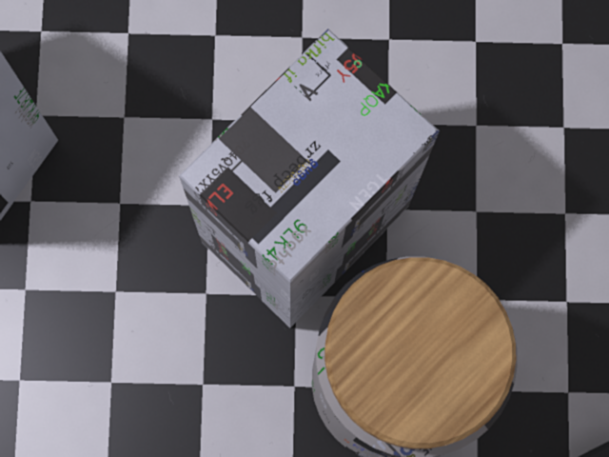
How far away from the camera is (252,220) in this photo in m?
0.573

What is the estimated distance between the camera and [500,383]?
57.1 centimetres

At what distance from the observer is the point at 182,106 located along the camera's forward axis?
29.34 inches

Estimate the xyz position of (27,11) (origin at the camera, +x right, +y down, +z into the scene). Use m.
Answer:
(-0.154, -0.120, 0.755)

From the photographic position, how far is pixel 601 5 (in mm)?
759

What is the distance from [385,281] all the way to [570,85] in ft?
0.750

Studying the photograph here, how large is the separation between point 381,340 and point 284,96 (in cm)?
11.2

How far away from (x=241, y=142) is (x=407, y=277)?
0.301ft

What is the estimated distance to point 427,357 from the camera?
1.879ft

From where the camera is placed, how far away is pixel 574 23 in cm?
75.7

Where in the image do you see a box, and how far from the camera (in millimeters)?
(308,176), 577 millimeters

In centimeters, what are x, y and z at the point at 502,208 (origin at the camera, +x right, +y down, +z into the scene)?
(10.8, -1.1, 73.6)

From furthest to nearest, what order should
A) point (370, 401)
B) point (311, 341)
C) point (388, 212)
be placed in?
point (311, 341) > point (388, 212) > point (370, 401)

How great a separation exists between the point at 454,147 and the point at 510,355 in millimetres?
196

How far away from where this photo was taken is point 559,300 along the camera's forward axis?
28.60 inches

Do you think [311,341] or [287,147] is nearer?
[287,147]

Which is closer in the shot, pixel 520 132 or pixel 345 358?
pixel 345 358

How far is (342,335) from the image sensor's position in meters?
0.574
